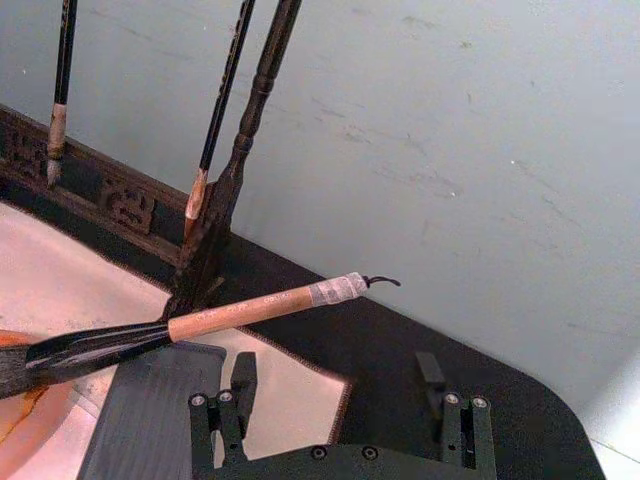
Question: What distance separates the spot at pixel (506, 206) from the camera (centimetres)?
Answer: About 40.4 centimetres from the camera.

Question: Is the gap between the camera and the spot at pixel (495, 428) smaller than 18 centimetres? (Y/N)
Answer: N

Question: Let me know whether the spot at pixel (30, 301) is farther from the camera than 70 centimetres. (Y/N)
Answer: N

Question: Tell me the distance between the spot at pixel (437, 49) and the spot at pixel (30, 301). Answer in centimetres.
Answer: approx 41.1 centimetres

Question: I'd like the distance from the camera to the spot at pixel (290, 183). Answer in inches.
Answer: About 18.1 inches.

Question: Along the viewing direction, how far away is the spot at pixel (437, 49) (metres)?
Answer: It's about 0.371 metres away.

